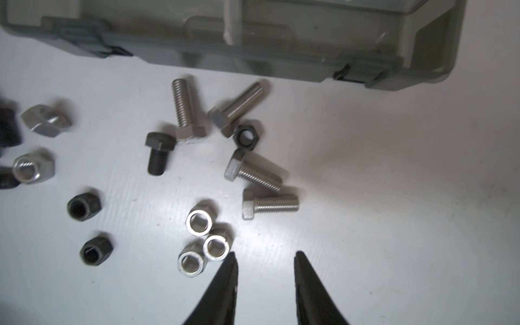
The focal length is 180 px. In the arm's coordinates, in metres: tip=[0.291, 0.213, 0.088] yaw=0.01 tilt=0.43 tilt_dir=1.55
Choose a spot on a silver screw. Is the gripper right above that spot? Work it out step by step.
Silver screw: at (284, 203)
Going straight down, the gripper lands at: (262, 214)
Error right in the picture ≈ 0.019 m
Error up in the picture ≈ 0.014 m
Picture right, in the arm's axes = (cos(yaw), sin(yaw)) = (cos(0.01), sin(0.01)) = (1.000, 0.010)
Picture up, in the arm's axes = (-sin(yaw), cos(yaw)) = (-0.010, 1.000)
Move = error right × picture right + error up × picture up = 0.019 × (1.000, 0.010) + 0.014 × (-0.010, 1.000) = (0.019, 0.014) m
Goal = tip + move = (0.291, 0.213) + (0.019, 0.014) = (0.310, 0.227) m
Length of the move = √(0.019² + 0.014²) = 0.024 m
Lined up (within 0.02 m)? 0.024 ≥ 0.02, so no
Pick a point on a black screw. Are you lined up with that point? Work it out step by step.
Black screw: at (161, 142)
Going straight down, the gripper lands at: (262, 214)
Error right in the picture ≈ -0.083 m
Error up in the picture ≈ 0.063 m
Picture right, in the arm's axes = (cos(yaw), sin(yaw)) = (cos(0.01), sin(0.01)) = (1.000, 0.010)
Picture up, in the arm's axes = (-sin(yaw), cos(yaw)) = (-0.010, 1.000)
Move = error right × picture right + error up × picture up = -0.083 × (1.000, 0.010) + 0.063 × (-0.010, 1.000) = (-0.084, 0.062) m
Goal = tip + move = (0.291, 0.213) + (-0.084, 0.062) = (0.207, 0.275) m
Length of the move = √((-0.084)² + 0.062²) = 0.104 m
Lined up (within 0.02 m)? 0.104 ≥ 0.02, so no
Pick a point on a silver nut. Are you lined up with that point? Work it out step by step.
Silver nut: at (47, 121)
Going straight down, the gripper lands at: (262, 214)
Error right in the picture ≈ -0.186 m
Error up in the picture ≈ 0.080 m
Picture right, in the arm's axes = (cos(yaw), sin(yaw)) = (cos(0.01), sin(0.01)) = (1.000, 0.010)
Picture up, in the arm's axes = (-sin(yaw), cos(yaw)) = (-0.010, 1.000)
Move = error right × picture right + error up × picture up = -0.186 × (1.000, 0.010) + 0.080 × (-0.010, 1.000) = (-0.187, 0.078) m
Goal = tip + move = (0.291, 0.213) + (-0.187, 0.078) = (0.104, 0.291) m
Length of the move = √((-0.187)² + 0.078²) = 0.203 m
Lined up (within 0.02 m)? 0.203 ≥ 0.02, so no
